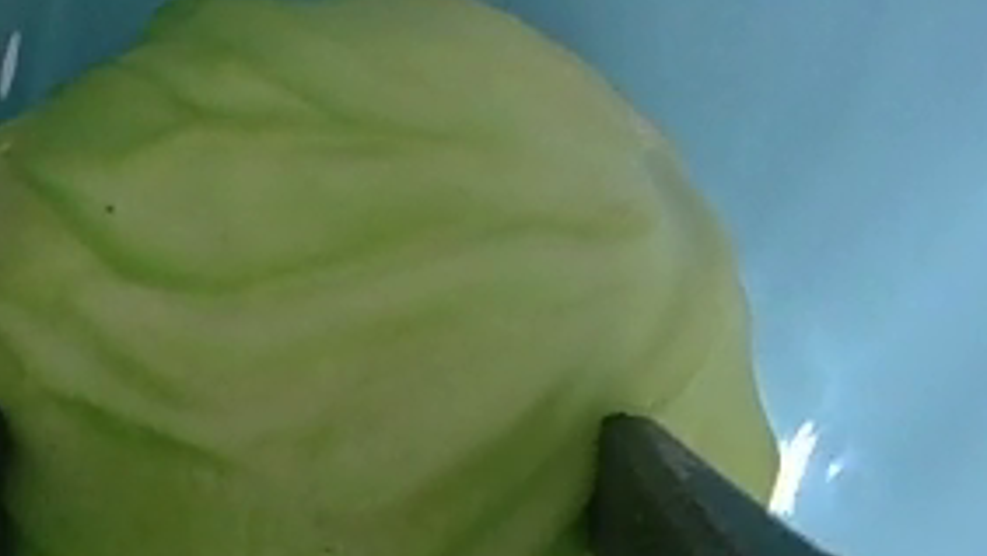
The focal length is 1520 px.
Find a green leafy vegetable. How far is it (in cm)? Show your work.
Position in the image: (337, 257)
Edges: (8, 501), (745, 303)
Apparent size = √((745 - 8)² + (501 - 303)²) = 763 px
Actual size ≈ 7.4 cm
Depth = focal length × actual size / apparent size = 1520 × 7.4 / 763 = 14.7 cm
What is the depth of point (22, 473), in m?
0.14
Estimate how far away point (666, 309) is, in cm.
14.1
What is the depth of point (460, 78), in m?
0.14
